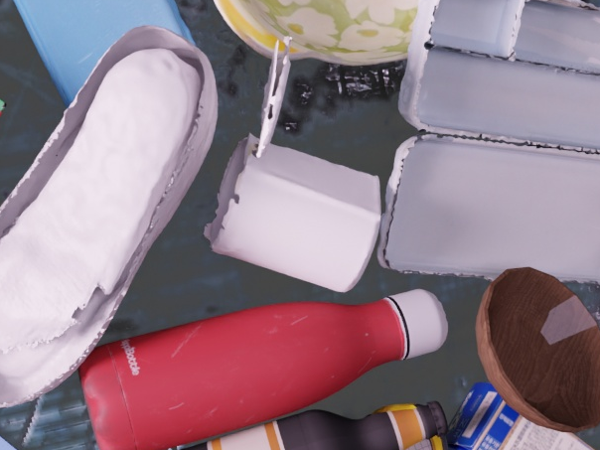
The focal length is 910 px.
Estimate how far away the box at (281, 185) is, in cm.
55.1
